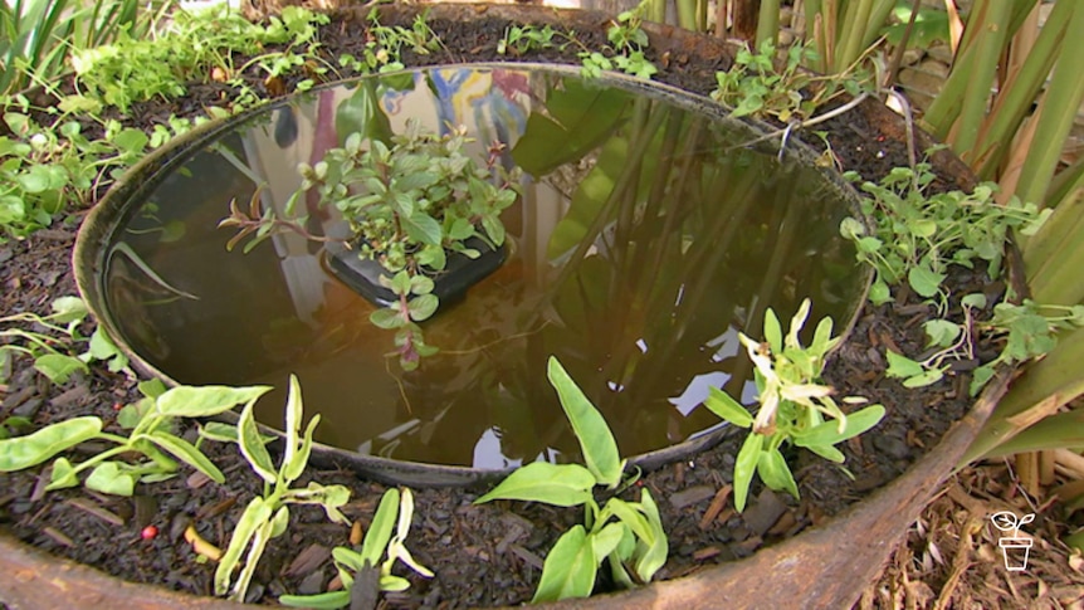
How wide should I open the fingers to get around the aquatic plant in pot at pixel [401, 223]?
20.6 centimetres
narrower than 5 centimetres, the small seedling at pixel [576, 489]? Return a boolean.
false
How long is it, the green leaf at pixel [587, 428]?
7.9 centimetres
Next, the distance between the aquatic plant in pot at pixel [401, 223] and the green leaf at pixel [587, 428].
23.3 centimetres
